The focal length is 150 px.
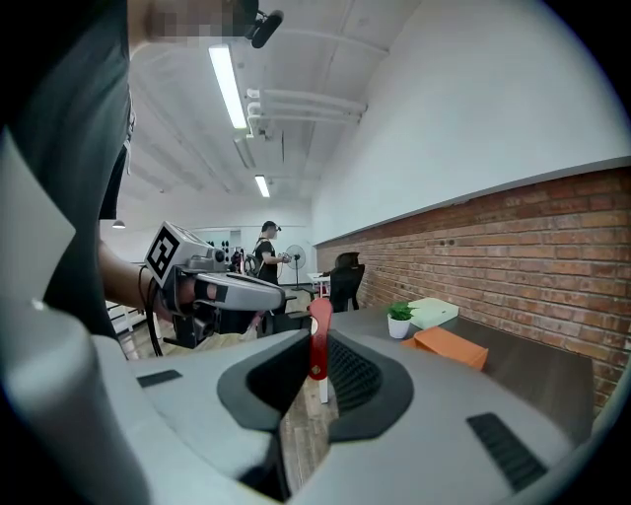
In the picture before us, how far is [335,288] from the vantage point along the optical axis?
152.9cm

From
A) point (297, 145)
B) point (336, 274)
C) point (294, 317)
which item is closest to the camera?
point (294, 317)

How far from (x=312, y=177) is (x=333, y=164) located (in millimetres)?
1147

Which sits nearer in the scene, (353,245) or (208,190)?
(353,245)

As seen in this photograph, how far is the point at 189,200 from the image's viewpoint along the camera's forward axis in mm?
3849

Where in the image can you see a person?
(265, 251)

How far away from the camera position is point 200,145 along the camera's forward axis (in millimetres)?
2127

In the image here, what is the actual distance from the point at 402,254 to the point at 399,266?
0.370 feet

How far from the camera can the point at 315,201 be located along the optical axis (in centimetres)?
417.1

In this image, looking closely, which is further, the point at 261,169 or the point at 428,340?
the point at 261,169

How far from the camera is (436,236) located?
860 mm

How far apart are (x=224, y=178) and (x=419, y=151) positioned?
4.449m

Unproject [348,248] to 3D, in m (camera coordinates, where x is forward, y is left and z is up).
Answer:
(2.398, -0.531, 0.114)

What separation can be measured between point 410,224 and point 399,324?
34.20 inches

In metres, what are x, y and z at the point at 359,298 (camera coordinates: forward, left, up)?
(2.038, -0.619, -0.619)

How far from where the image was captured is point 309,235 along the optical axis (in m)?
4.809

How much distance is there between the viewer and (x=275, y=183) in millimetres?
3855

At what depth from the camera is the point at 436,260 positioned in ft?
2.836
